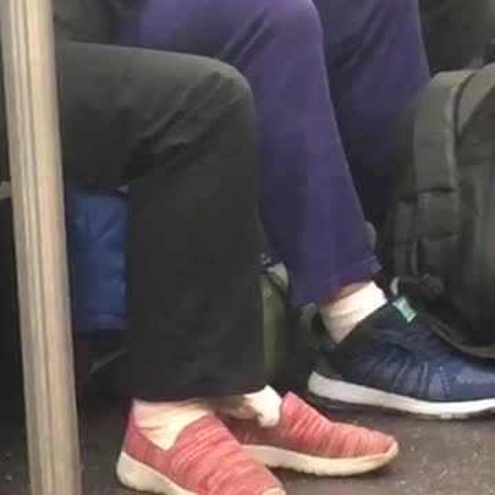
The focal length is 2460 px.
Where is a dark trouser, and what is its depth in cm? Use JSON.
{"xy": [110, 150], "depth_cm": 301.7}
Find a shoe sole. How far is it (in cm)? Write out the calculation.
Location: (321, 462)
Edge pixels: (248, 453), (389, 462)
Span in pixels = sqrt((389 - 248)^2 + (462 - 453)^2) = 141 px
True span: about 18.0 cm
Distance from the camera = focal length * true span / span in pixels = 2460 * 18.0 / 141 = 314.0 cm
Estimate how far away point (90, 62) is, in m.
3.010
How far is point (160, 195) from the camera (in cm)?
301.2
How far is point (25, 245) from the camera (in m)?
2.544
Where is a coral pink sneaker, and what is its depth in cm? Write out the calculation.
Location: (314, 443)
Edge pixels: (230, 429), (396, 455)
Span in pixels = sqrt((396 - 230)^2 + (455 - 429)^2) = 168 px
True span: about 21.4 cm
Distance from the camera = focal length * true span / span in pixels = 2460 * 21.4 / 168 = 313.4 cm
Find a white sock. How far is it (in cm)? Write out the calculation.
Location: (167, 420)
Edge pixels: (135, 424), (212, 411)
Span in pixels = sqrt((212 - 135)^2 + (424 - 411)^2) = 78 px
True span: about 9.7 cm
Distance from the camera = focal length * true span / span in pixels = 2460 * 9.7 / 78 = 305.9 cm
